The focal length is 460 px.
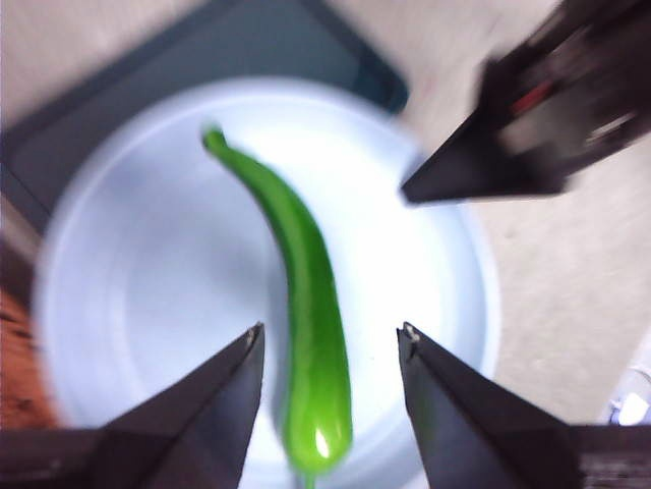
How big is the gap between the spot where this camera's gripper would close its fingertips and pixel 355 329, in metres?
0.162

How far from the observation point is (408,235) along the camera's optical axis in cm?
32.2

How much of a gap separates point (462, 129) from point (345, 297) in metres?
0.127

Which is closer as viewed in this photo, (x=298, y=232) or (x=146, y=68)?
(x=298, y=232)

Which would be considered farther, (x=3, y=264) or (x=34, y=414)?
(x=3, y=264)

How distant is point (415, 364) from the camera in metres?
0.108

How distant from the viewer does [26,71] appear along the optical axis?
1.016 feet

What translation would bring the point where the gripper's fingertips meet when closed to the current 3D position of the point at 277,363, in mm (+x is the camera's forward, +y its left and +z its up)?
(144, 33, -44)

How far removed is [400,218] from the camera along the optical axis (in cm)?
32.4

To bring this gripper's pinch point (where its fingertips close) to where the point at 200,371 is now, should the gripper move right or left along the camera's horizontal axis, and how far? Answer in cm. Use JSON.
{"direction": "left", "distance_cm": 2.8}

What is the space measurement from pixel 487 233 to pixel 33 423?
1.004 ft

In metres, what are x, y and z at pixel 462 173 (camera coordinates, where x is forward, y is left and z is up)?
(0.222, -0.062, 0.034)

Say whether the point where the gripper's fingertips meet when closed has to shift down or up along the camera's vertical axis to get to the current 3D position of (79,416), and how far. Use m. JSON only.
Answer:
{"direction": "down", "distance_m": 0.055}

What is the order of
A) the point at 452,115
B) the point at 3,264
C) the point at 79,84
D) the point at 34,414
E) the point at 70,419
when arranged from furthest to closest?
1. the point at 452,115
2. the point at 79,84
3. the point at 3,264
4. the point at 34,414
5. the point at 70,419

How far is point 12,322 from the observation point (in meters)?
0.217

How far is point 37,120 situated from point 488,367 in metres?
0.334

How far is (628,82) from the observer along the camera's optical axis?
0.169 m

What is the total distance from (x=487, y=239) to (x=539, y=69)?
16.7 centimetres

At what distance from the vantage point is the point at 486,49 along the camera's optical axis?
385mm

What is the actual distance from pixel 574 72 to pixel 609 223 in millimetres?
225

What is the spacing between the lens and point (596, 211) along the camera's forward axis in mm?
362

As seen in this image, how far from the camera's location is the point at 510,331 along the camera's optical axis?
1.063 feet

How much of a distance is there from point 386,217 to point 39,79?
0.250 m

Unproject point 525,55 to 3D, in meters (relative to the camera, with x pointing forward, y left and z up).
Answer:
(0.192, -0.079, 0.078)

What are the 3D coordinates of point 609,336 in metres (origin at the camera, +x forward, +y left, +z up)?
(0.337, -0.201, -0.066)

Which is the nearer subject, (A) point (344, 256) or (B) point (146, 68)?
(A) point (344, 256)

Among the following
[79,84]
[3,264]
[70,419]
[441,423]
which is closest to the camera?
[441,423]
